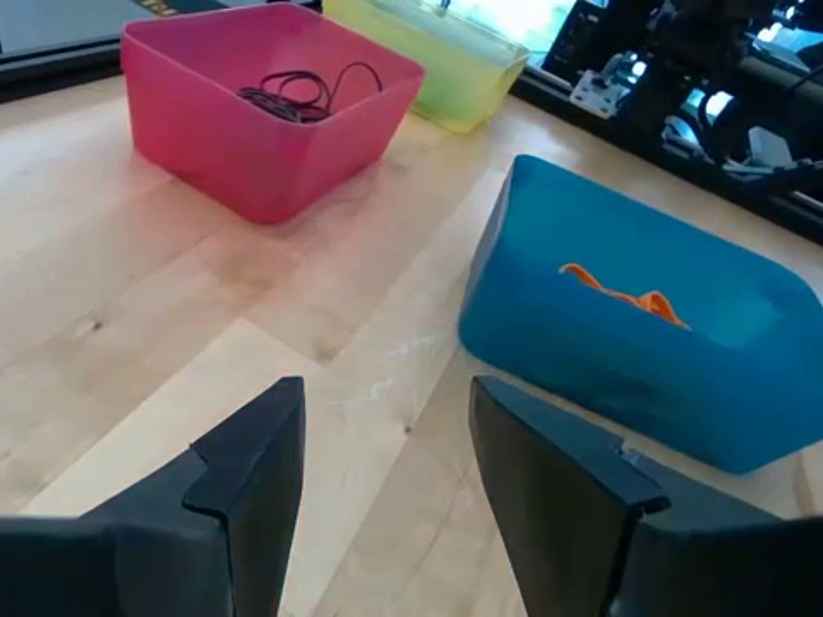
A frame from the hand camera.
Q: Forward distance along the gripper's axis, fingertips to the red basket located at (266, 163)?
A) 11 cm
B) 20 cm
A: B
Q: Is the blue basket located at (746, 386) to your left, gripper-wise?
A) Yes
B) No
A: B
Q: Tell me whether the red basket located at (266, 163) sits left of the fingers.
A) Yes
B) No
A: A
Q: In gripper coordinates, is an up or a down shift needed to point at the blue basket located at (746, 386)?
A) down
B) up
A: A
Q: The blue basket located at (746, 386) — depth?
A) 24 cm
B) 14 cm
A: A
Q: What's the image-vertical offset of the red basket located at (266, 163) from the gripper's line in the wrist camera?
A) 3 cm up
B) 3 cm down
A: A
